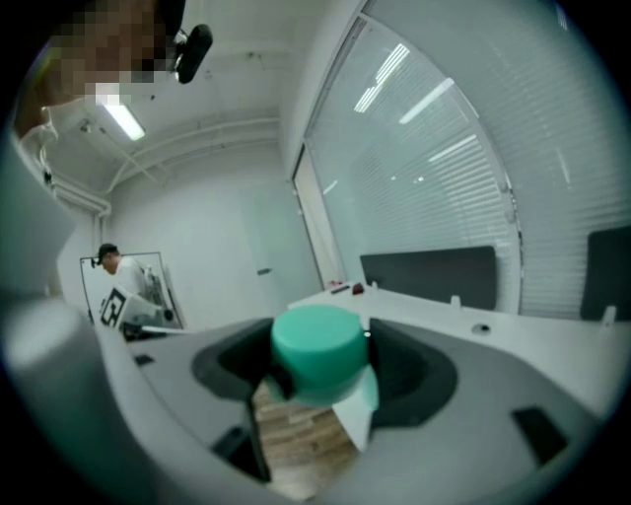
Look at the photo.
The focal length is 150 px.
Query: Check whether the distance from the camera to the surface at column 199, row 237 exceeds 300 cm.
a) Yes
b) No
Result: b
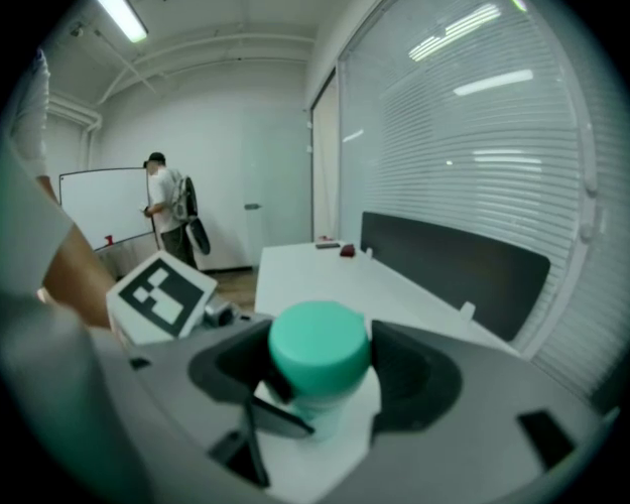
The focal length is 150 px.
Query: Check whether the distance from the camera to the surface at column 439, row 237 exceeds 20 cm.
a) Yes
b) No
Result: a
